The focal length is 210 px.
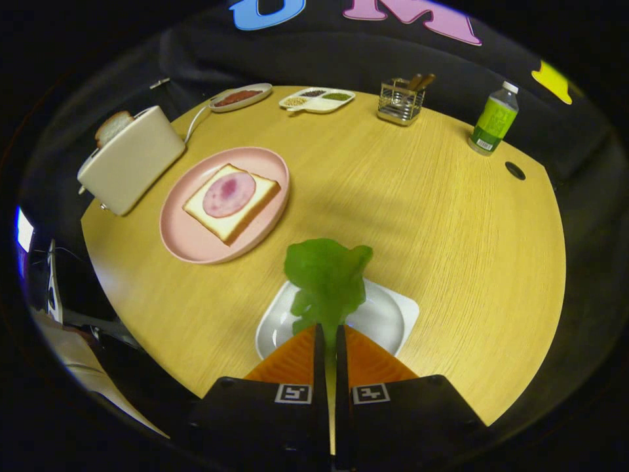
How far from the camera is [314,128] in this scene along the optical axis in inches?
14.78

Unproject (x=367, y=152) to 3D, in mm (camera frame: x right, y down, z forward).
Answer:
(84, -159, 321)

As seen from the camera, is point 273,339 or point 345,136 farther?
point 345,136

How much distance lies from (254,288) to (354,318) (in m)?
0.116

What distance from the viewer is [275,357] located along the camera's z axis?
0.098 m

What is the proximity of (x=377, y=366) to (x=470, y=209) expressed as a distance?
27.7 cm

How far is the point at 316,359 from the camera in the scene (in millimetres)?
96

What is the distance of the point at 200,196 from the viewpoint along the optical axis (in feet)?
0.900

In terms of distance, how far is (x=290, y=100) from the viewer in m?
0.427

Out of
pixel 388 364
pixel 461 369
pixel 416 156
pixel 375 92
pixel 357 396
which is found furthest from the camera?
pixel 375 92

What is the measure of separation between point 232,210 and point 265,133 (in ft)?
0.810

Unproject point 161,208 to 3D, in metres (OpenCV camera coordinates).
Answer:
(-0.280, -0.061, 0.316)

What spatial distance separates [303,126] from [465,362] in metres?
0.510

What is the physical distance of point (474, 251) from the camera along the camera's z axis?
216mm

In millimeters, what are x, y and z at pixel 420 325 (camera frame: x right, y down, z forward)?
(110, 107, 186)

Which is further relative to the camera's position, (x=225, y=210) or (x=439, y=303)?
(x=225, y=210)

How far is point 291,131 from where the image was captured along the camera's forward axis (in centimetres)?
37.9

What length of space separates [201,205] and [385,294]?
0.263 metres

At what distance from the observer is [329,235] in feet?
0.837

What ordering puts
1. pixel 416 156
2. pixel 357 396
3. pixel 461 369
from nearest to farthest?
pixel 357 396 → pixel 461 369 → pixel 416 156

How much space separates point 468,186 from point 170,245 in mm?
442

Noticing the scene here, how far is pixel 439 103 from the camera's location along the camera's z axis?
0.402 metres

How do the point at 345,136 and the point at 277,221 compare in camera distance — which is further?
the point at 345,136
